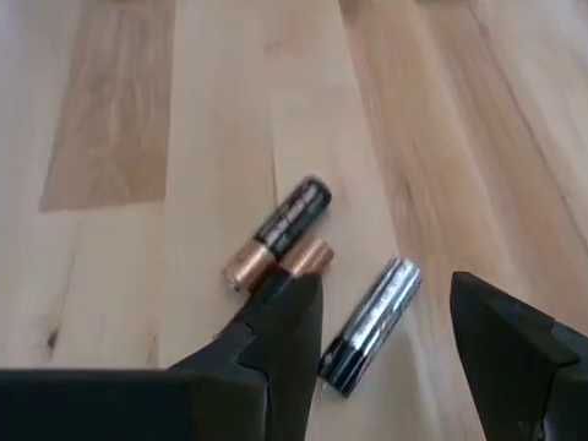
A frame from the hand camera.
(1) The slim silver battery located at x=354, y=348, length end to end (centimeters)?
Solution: Roughly 4.9 centimeters
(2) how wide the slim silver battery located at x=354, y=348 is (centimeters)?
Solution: Roughly 1.3 centimeters
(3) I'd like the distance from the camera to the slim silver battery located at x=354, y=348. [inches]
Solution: Roughly 4.9 inches
